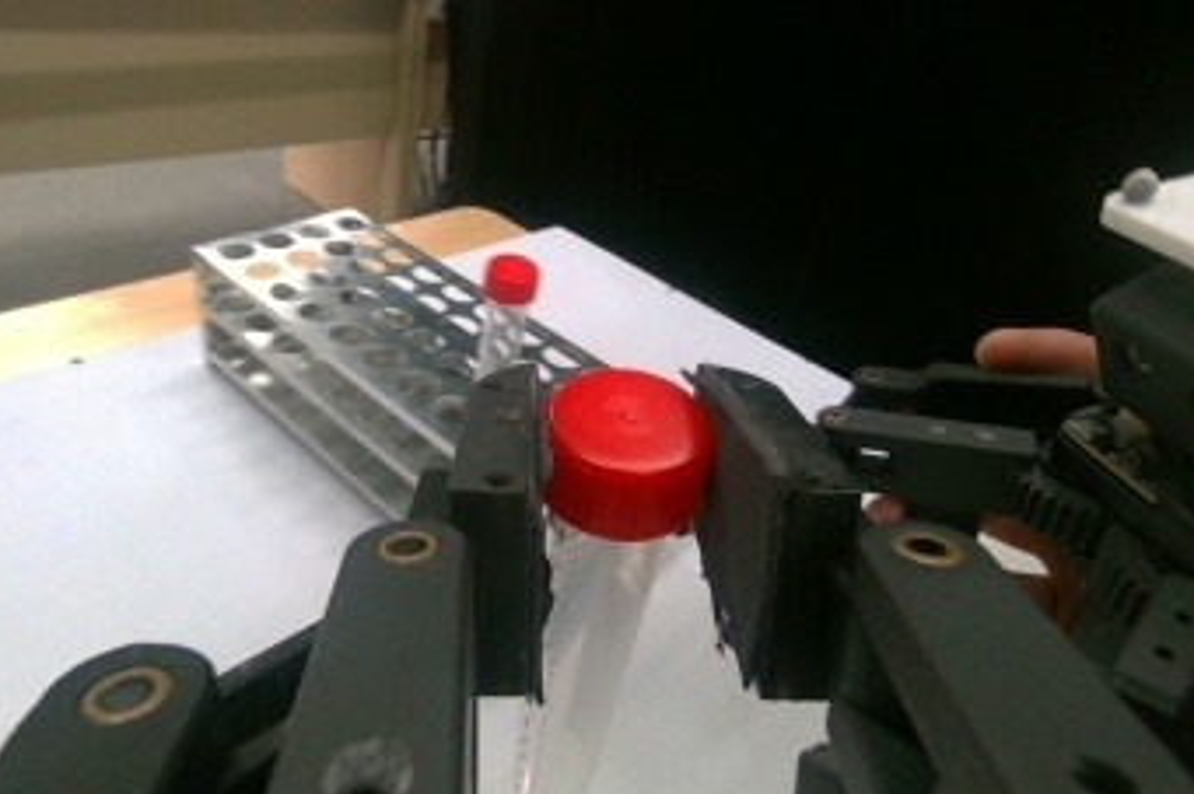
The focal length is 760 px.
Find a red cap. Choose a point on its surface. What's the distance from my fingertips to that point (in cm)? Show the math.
Where the fingertips would meet: pixel (606, 433), depth ~ 11.2 cm
Red cap: pixel (628, 424), depth ~ 9.5 cm
Forward = object depth - fingertip depth = 9.5 - 11.2 = -1.7 cm
Right of the fingertips ~ 0.1 cm
Down from the fingertips ~ -0.1 cm
Total distance = sqrt(forward**2 + right**2 + down**2) = sqrt((-1.7)**2 + 0.1**2 + (-0.1)**2) = 1.7 cm
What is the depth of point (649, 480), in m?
0.09
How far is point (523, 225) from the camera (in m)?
1.64
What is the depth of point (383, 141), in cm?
183.0
